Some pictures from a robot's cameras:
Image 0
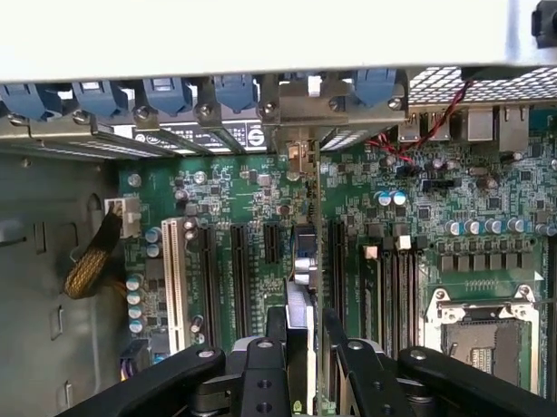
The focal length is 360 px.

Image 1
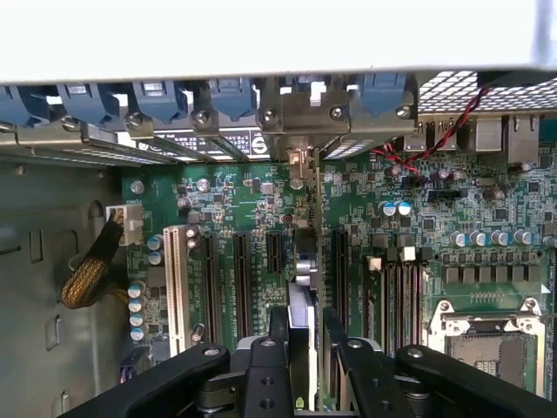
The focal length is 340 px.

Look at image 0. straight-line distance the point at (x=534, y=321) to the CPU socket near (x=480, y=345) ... 4 cm
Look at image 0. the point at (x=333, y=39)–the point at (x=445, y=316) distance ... 21 cm
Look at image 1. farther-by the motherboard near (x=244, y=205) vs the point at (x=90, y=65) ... 15 cm
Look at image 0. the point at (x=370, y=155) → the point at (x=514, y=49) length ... 15 cm
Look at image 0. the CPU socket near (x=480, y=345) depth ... 23 cm
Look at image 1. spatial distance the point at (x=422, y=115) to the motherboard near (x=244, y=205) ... 11 cm
